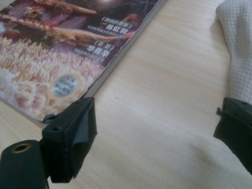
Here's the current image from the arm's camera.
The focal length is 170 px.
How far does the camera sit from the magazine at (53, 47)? Its depth is about 184 millimetres.
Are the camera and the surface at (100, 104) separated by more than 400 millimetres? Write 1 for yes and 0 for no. 0
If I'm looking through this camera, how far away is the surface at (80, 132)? Roughly 77 millimetres from the viewpoint.
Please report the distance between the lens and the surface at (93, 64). Roughly 163 millimetres from the viewpoint.
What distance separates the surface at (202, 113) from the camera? I'd estimate 131 millimetres.
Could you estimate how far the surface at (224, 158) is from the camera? Estimated at 114 millimetres.
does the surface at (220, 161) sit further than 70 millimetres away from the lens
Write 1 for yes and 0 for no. 1
